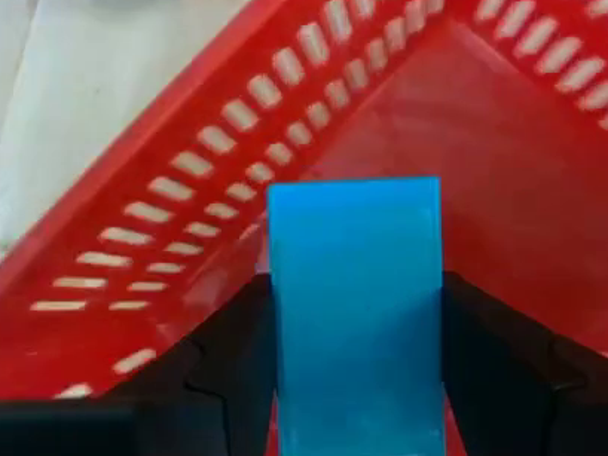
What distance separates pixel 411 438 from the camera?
9.5 cm

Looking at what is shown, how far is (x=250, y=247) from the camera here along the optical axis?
144 mm

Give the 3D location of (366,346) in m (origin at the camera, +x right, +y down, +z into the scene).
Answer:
(0.012, 0.023, 0.093)

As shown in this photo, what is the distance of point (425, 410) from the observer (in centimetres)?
9.4

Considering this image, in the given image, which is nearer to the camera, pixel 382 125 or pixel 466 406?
pixel 466 406

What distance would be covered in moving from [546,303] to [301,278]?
0.244 feet

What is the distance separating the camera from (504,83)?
13.4 centimetres

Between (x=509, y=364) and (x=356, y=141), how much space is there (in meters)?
0.086

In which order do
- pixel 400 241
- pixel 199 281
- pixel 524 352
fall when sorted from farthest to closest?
pixel 199 281
pixel 400 241
pixel 524 352

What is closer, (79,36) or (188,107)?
(188,107)

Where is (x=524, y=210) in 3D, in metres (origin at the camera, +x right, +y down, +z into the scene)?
(0.060, -0.005, 0.129)

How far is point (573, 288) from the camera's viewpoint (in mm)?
126

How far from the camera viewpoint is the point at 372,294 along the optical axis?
93 mm

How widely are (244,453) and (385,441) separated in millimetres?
34

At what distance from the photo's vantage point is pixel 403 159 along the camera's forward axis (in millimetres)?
138

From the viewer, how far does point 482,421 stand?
0.079 m

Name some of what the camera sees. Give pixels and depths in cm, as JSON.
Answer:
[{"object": "bright blue block", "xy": [353, 327], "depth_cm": 9.3}]
